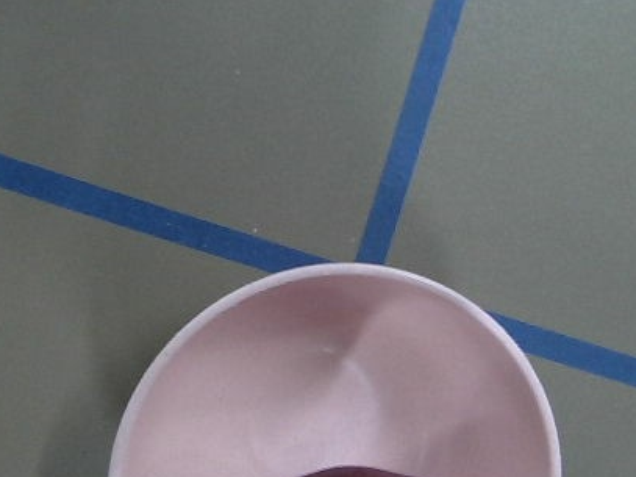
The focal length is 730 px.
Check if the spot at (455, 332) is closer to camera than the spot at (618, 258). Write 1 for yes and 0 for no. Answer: 1
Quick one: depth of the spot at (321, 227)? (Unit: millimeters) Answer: approx. 244 millimeters
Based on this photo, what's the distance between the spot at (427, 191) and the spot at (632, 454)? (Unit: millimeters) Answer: approx. 122 millimeters
